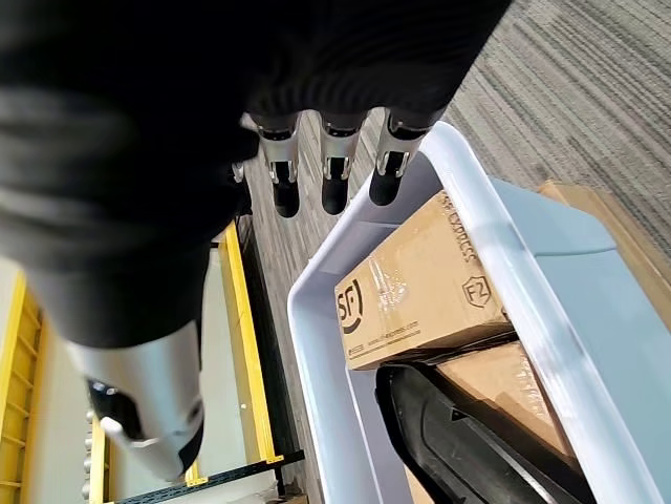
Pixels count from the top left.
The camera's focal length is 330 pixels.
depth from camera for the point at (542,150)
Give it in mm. Around 512 millimeters
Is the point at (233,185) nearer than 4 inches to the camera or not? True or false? True
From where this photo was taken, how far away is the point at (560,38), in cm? Around 48.7 centimeters
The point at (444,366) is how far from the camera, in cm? Around 31.2 centimeters
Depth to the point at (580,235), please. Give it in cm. Around 29.3 centimeters
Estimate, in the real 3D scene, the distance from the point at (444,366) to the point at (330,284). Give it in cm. Around 21.4 centimeters
